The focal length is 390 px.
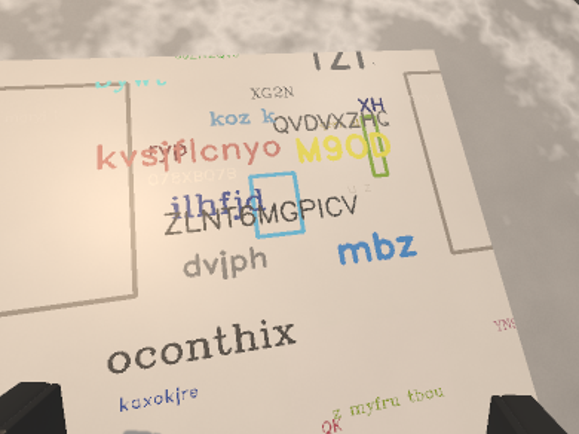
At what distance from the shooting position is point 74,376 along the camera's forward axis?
13.1cm

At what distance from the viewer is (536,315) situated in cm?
14.8

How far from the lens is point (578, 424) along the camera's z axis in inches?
5.28

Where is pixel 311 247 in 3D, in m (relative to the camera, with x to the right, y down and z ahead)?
(0.009, 0.012, 0.151)

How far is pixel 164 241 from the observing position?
0.15 metres

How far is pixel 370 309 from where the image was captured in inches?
5.67

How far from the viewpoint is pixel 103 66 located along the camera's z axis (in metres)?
0.17

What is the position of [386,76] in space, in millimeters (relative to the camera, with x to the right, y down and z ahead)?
(46, -65, 182)

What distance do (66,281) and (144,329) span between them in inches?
1.25

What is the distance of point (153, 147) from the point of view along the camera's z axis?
6.33 inches

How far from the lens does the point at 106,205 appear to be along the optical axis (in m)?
0.15

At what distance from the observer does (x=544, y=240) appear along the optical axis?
0.16 metres

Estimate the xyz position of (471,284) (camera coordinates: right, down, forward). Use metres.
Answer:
(0.073, 0.027, 0.150)
